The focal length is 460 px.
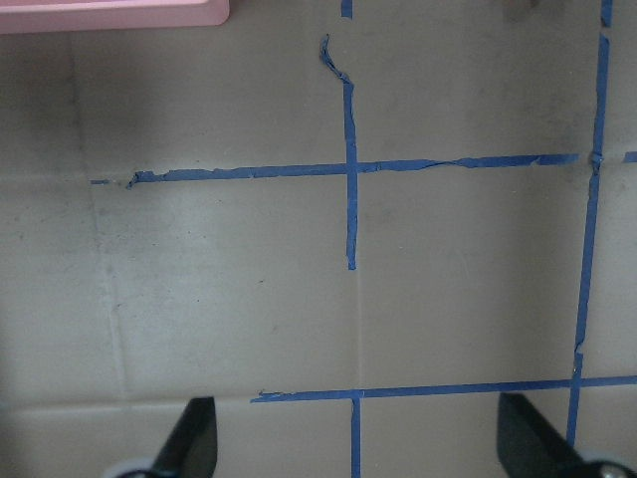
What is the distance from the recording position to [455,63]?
42.7cm

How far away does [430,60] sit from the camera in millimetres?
426

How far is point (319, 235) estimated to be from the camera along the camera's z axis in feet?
1.504

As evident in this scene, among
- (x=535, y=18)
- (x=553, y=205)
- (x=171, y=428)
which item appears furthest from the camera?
(x=171, y=428)

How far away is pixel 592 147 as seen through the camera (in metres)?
0.446

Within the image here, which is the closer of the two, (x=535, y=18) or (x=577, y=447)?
(x=535, y=18)

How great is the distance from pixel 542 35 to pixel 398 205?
0.670ft

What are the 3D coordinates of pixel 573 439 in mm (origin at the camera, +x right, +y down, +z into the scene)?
(279, 228, 513)

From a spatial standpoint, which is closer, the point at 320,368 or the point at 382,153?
the point at 382,153

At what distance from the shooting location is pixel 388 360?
1.601 feet

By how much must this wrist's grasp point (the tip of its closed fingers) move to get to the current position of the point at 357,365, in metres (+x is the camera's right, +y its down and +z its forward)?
(0.025, 0.078, 0.329)

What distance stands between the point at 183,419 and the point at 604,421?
54.1cm

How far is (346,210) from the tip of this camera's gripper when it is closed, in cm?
30.7

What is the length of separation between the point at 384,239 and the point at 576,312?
8.62 inches

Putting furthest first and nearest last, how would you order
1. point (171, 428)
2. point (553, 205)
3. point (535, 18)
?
point (171, 428), point (553, 205), point (535, 18)

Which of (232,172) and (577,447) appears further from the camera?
(577,447)

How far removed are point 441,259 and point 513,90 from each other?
17.5 centimetres

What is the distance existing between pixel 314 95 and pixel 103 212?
0.768 ft

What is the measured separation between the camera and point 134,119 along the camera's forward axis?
1.416 feet

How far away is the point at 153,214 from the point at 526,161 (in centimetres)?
36.7

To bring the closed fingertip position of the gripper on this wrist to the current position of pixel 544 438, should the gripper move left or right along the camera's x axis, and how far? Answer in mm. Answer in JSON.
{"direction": "right", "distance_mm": 45}

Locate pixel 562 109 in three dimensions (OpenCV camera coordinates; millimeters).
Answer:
(227, -121, 438)

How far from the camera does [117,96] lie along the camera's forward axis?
16.80 inches

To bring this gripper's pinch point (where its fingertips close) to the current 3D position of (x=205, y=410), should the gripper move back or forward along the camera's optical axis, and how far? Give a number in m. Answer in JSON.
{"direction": "back", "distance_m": 0.026}

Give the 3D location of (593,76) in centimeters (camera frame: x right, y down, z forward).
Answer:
(25.4, -15.1, 43.2)

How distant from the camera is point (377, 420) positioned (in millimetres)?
502

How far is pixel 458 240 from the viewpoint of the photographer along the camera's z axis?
462 mm
